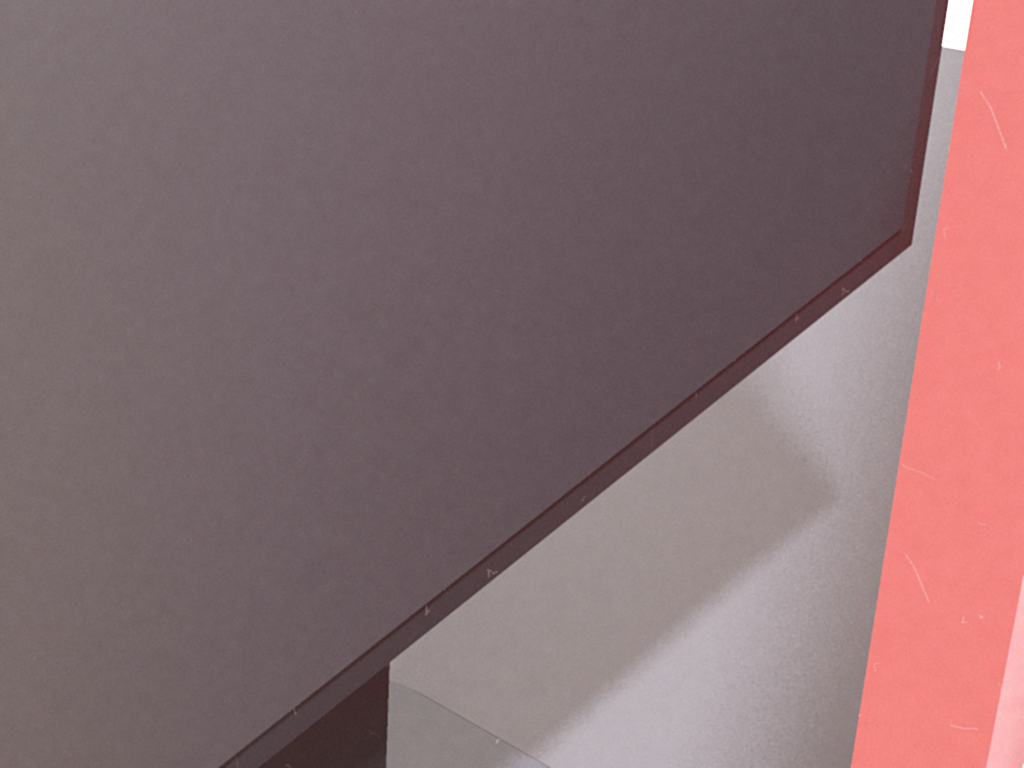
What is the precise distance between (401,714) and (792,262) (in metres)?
0.180

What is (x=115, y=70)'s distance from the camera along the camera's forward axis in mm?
586

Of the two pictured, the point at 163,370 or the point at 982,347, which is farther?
the point at 163,370

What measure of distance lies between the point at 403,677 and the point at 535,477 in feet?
0.562

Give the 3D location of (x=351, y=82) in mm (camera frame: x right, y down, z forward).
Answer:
(-34, -63, 652)

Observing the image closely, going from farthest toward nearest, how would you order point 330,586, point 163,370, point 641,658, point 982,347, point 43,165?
point 641,658
point 330,586
point 163,370
point 43,165
point 982,347

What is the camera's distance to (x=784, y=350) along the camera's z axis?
109.4 centimetres

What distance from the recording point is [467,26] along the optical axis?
68.0cm

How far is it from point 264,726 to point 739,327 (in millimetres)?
198

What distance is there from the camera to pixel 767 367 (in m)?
1.085

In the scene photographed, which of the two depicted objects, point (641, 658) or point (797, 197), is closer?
point (797, 197)

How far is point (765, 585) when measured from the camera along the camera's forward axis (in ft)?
3.250

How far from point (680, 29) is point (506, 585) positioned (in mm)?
274

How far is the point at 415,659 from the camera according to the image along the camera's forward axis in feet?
3.130

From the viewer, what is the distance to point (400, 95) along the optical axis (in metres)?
0.669

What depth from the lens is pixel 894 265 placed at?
114.0 centimetres

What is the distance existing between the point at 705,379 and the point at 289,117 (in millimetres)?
242

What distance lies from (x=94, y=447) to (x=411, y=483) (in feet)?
0.421

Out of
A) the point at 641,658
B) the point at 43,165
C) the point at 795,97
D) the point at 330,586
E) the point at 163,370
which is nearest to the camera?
the point at 43,165

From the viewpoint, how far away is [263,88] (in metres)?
0.627

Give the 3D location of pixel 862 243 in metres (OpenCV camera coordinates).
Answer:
(0.102, -0.041, 0.901)

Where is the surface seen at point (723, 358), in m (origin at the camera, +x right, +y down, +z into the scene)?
(0.058, -0.007, 0.856)

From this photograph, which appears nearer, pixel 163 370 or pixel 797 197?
pixel 163 370
